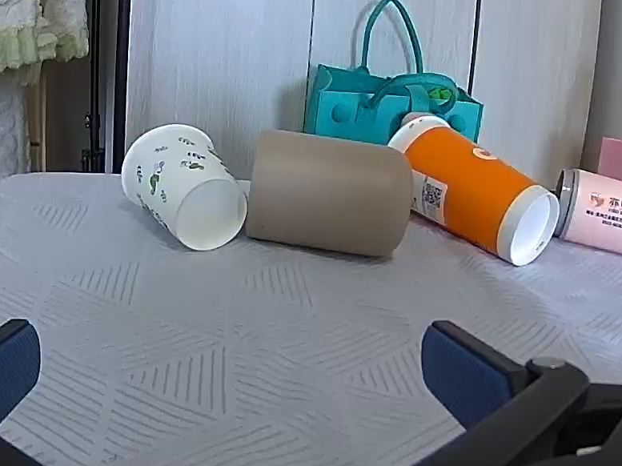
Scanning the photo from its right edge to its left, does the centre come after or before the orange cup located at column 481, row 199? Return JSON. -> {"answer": "after"}
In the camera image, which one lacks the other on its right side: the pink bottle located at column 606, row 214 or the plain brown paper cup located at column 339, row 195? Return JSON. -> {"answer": "the pink bottle"}
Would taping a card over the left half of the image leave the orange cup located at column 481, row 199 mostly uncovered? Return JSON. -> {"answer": "yes"}
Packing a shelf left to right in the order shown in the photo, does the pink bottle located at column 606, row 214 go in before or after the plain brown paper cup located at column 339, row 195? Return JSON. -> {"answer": "after"}
